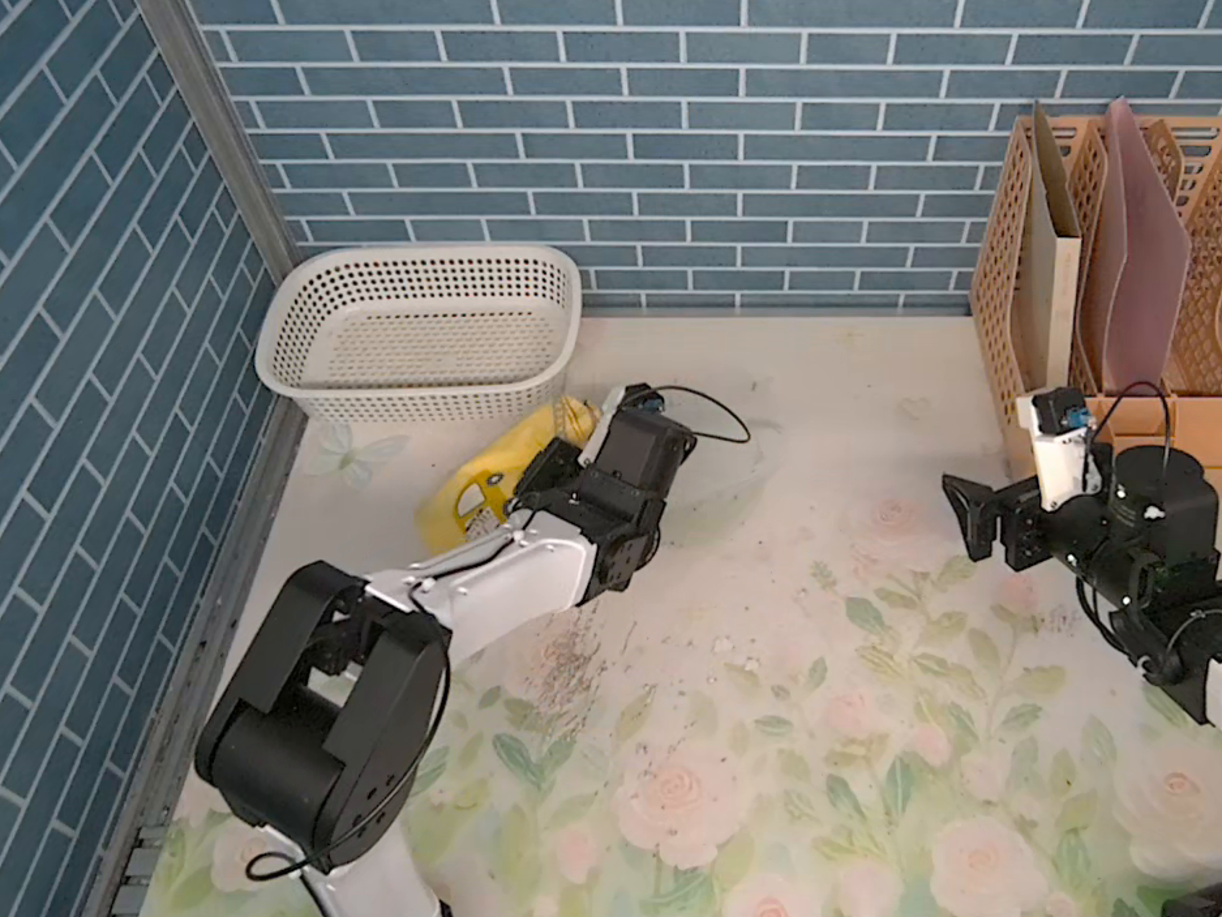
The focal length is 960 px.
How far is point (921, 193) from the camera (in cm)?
113.5
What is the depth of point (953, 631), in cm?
95.7
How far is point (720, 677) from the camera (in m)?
0.92
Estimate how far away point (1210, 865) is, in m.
0.83
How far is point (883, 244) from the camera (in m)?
1.19
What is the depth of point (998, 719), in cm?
90.0
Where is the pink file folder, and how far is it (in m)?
(1137, 247), 0.937 m
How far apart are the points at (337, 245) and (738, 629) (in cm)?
67.9
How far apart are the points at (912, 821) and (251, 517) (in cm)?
78.0
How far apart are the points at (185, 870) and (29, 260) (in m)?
0.52
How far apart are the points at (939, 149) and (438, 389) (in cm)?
61.9
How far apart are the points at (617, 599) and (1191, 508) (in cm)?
56.0
